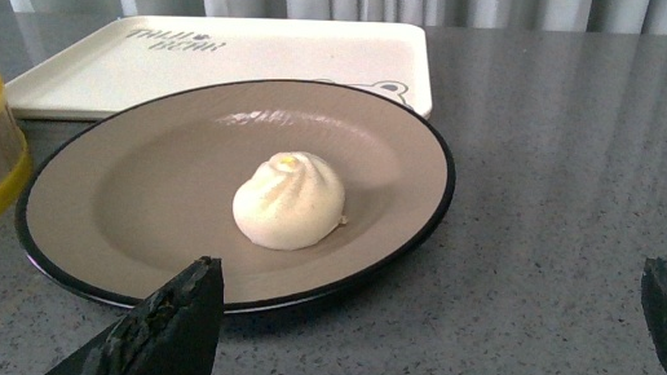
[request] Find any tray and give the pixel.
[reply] (x=265, y=56)
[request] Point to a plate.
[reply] (x=122, y=192)
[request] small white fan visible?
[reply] no
